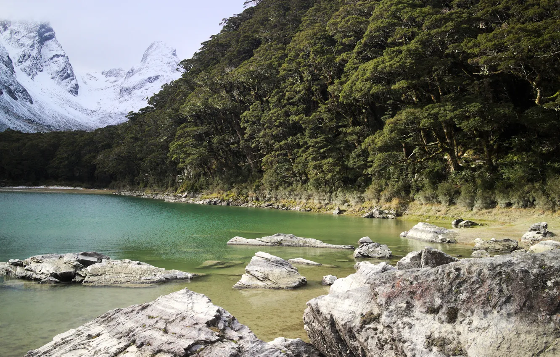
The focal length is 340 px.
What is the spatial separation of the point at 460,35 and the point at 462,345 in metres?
25.6

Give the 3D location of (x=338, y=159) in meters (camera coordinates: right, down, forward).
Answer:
(5.80, -1.85, 33.84)

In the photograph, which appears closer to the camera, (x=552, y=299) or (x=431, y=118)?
(x=552, y=299)

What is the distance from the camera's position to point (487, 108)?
21484 millimetres

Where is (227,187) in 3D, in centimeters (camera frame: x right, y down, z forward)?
(-750, 122, 4866)

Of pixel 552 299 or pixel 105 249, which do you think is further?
pixel 105 249

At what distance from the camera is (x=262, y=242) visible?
16.4 meters

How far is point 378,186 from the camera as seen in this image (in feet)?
97.7

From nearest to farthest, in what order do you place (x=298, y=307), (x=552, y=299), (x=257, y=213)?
1. (x=552, y=299)
2. (x=298, y=307)
3. (x=257, y=213)

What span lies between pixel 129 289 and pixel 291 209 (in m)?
27.9

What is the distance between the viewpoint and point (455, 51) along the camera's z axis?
2345cm

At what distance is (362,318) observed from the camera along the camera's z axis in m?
4.33

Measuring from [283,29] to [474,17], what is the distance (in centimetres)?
3726

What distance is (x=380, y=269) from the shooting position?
5.70 meters

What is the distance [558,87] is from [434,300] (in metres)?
23.4

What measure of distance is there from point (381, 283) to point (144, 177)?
6947cm

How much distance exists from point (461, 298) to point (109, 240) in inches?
712

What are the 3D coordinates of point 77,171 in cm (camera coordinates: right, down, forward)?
(-4660, -169, 7881)

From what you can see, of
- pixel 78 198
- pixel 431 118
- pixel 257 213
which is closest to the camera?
pixel 431 118

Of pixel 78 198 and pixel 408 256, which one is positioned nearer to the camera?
pixel 408 256

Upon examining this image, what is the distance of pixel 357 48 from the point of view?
31.6 m

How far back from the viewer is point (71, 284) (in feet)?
32.9

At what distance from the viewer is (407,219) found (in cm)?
2570
